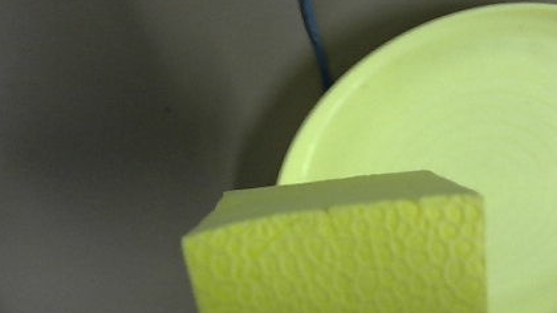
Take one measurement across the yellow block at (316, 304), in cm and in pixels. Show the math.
Physical size ≈ 5.9 cm
Opposite edges: (199, 310), (485, 297)
Size in pixels = √((485 - 199)² + (310 - 297)²) = 286 px
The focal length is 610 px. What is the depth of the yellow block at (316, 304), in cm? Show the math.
Distance from the camera = focal length × physical size / size in pixels = 610 × 5.9 / 286 = 12.6 cm
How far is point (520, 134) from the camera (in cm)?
26.8
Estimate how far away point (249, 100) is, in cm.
25.6
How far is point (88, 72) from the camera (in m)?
0.246
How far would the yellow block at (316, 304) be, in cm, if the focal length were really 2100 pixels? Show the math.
Distance from the camera = focal length × physical size / size in pixels = 2100 × 5.9 / 286 = 43.3 cm
